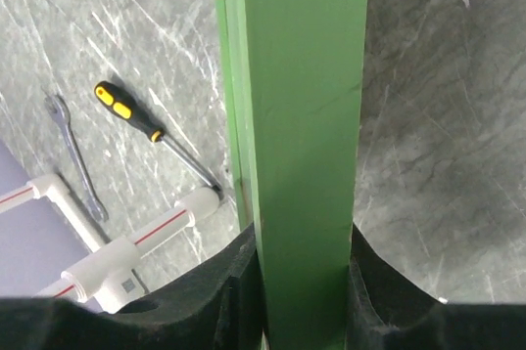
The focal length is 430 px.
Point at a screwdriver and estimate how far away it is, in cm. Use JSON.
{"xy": [116, 99], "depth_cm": 50.5}
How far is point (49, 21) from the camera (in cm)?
55.2
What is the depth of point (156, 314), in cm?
6.3
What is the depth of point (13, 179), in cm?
84.2
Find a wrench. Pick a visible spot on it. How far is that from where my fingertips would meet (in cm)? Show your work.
Where the fingertips would meet: at (304, 224), depth ~ 14.9 cm
Wrench: at (55, 104), depth ~ 63.2 cm
Ahead = object depth - fingertip depth = 63.2 - 14.9 = 48.3 cm
Right of the fingertips ~ -39.3 cm
Down from the fingertips ~ -11.9 cm
Distance = sqrt(ahead**2 + right**2 + down**2) = sqrt(48.3**2 + (-39.3)**2 + (-11.9)**2) = 63.4 cm
